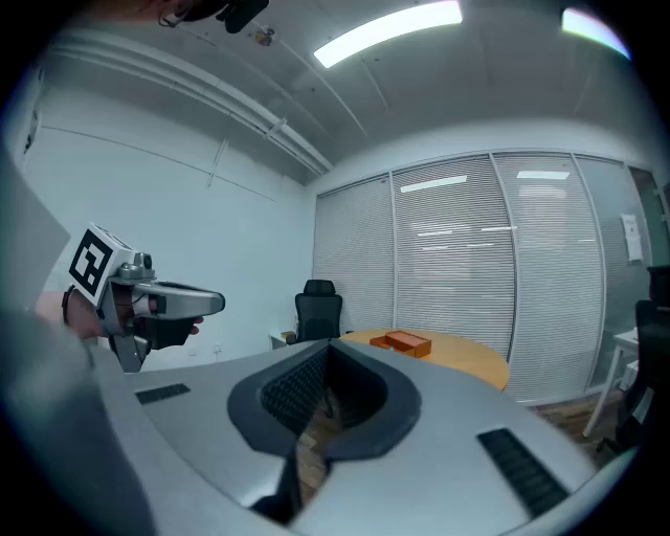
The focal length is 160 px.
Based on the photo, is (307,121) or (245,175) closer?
(245,175)

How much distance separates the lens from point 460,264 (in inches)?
46.79

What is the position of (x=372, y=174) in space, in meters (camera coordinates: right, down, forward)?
(0.457, -1.112, 1.757)

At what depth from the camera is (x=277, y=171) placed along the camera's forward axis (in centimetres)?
205.1

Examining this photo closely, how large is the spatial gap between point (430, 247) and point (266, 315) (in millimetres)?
1985

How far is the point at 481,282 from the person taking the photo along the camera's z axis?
1.066m

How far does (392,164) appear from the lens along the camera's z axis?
5.421ft

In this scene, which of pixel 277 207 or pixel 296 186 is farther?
pixel 296 186

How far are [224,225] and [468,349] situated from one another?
233.7cm

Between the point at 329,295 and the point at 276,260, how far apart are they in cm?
85.2

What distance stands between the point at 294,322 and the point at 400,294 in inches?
59.45

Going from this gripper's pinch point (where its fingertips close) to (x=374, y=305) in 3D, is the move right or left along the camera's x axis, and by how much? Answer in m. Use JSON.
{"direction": "right", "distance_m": 0.426}

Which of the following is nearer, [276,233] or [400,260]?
[400,260]

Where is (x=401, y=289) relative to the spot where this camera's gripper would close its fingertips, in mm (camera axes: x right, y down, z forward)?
(660, 188, 1366)

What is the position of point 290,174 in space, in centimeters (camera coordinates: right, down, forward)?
(-69.6, -142.3, 223.5)

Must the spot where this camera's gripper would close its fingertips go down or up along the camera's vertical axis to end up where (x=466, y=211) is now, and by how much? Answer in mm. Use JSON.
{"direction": "up", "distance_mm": 545}

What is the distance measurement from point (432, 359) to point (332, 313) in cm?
115.1

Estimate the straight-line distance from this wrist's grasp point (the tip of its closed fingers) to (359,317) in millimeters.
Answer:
1707

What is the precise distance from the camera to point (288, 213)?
86.43 inches

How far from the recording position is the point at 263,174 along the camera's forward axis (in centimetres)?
185.6

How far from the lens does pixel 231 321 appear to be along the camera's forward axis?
1.480m

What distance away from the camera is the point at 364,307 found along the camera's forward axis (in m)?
1.686

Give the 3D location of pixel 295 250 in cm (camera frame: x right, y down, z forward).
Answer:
(-57.5, -20.9, 227.4)

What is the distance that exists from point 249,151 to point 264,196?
0.669 meters

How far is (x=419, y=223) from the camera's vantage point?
1.433 m
